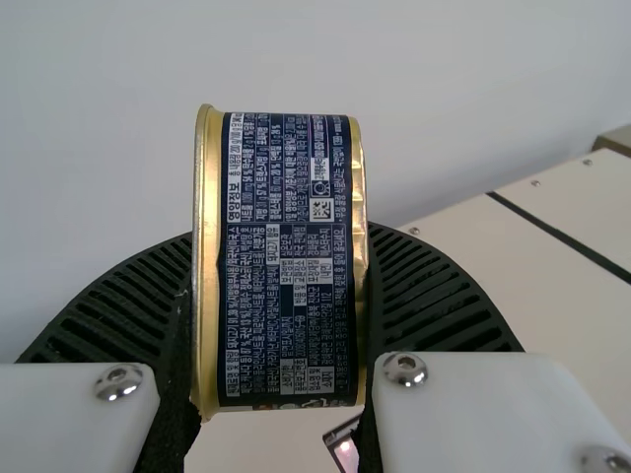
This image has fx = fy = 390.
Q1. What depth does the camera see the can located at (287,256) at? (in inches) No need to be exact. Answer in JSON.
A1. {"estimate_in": 4}

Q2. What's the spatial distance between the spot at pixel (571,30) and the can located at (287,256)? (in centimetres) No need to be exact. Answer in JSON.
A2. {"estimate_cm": 65}

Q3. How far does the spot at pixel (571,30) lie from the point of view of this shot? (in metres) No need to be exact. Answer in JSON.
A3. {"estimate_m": 0.55}

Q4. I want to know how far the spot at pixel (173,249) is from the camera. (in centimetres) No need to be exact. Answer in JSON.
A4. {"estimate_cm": 11}

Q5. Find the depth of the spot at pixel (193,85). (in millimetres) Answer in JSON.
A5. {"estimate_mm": 374}

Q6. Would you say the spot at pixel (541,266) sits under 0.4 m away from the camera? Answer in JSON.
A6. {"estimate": false}

